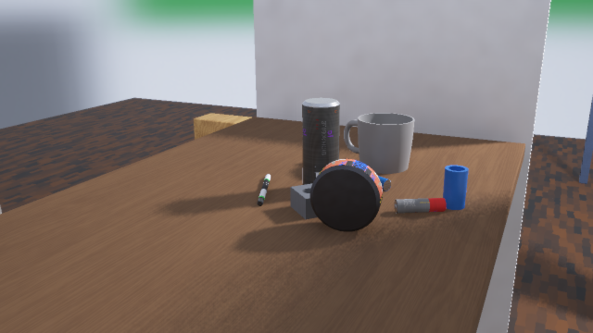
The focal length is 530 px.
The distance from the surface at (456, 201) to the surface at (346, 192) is 6.8 in.
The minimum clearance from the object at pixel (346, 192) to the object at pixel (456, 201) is 4.4 in.
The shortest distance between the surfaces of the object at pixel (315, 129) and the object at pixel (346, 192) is 3.3 in.
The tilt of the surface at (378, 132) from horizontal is 88°.
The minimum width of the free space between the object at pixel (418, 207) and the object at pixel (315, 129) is 3.9 in.
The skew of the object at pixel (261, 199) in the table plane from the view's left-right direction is 87°.
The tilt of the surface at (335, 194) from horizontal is 90°.
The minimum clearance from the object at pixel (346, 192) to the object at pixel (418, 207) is 1.8 in.
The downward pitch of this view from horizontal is 18°.
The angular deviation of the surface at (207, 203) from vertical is 90°.
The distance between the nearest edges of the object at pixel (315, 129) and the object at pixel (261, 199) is 2.0 in.
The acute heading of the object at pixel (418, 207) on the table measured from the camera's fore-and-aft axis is 86°.
